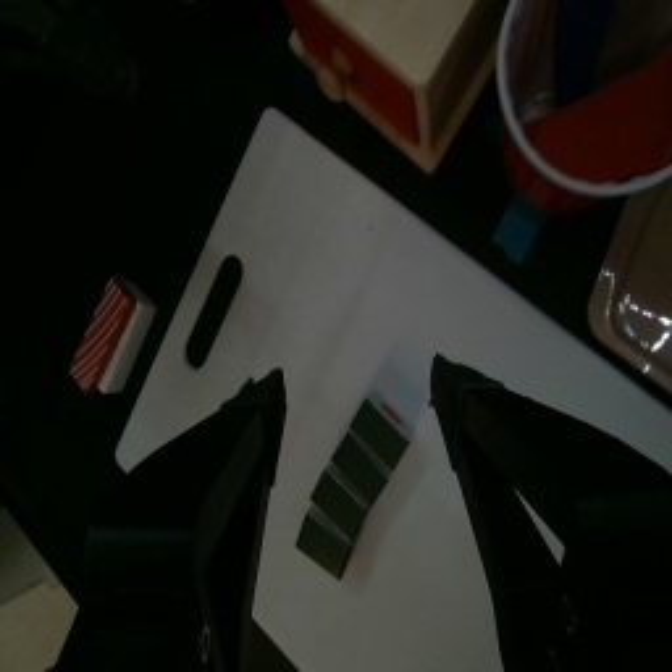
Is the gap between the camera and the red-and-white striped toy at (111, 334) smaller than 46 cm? yep
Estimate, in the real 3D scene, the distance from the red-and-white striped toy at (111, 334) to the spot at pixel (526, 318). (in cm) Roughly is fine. 34 cm
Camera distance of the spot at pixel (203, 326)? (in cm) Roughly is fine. 37 cm
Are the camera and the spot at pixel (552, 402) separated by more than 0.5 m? nope
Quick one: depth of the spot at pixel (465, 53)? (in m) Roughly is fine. 0.24 m
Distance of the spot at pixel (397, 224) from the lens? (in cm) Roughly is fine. 33 cm
